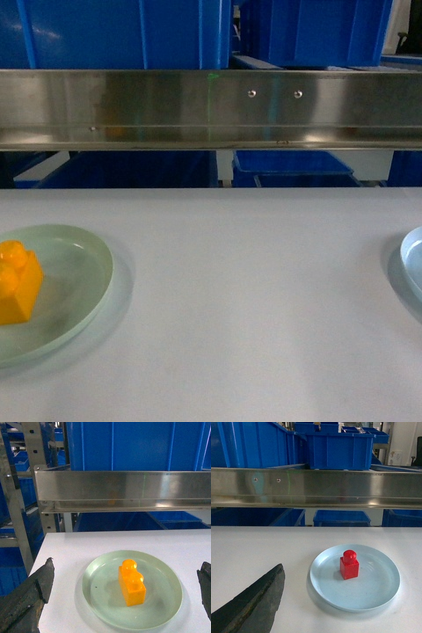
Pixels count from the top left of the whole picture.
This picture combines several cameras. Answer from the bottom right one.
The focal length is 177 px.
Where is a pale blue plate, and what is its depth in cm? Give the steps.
Pixel: (377, 587)
Opposite edges: (310, 578), (399, 578)
Size in pixels = 399 - 310 = 89 px
Actual size ≈ 17.7 cm
Depth = focal length * actual size / size in pixels = 177 * 17.7 / 89 = 35.2 cm
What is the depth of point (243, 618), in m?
0.06
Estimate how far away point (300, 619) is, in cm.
28.7
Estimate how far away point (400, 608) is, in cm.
31.1
